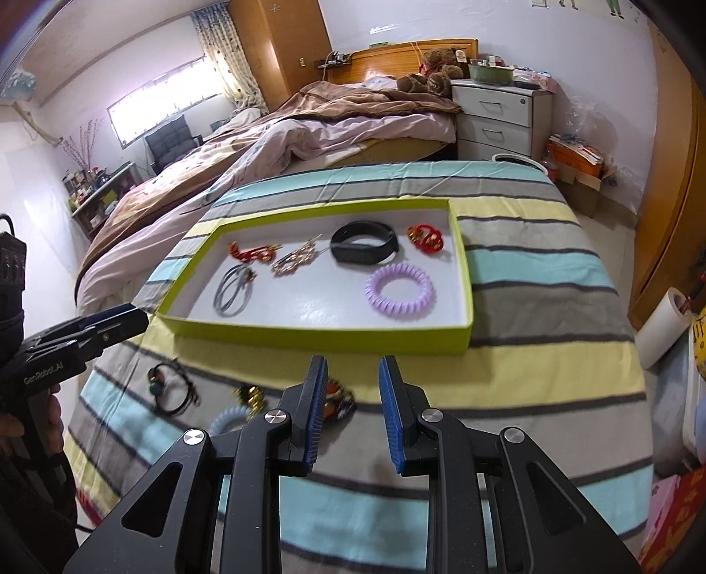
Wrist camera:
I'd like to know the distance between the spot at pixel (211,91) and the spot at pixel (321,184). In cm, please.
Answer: About 288.8 cm.
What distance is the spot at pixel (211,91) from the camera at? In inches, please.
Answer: About 76.9 in.
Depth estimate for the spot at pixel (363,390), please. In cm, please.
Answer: About 17.0 cm.
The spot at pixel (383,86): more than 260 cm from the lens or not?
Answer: No.
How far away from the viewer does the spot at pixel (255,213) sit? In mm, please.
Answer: About 386 mm.
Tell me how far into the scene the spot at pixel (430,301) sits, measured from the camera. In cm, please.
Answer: About 20.4 cm.
